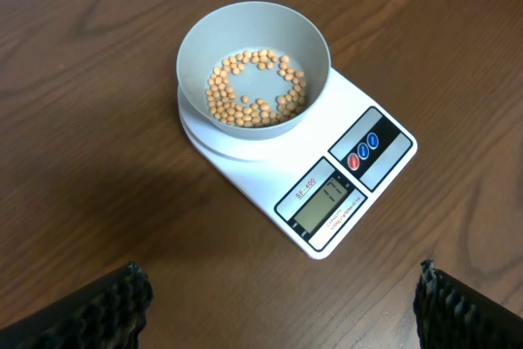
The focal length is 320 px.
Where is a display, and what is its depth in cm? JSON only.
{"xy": [328, 197], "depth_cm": 27.9}
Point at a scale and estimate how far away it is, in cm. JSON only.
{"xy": [314, 174], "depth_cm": 28.3}
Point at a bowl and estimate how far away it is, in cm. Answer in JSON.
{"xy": [254, 25], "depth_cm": 27.8}
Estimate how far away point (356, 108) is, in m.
0.304
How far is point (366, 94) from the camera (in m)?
0.335
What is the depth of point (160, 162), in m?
0.304
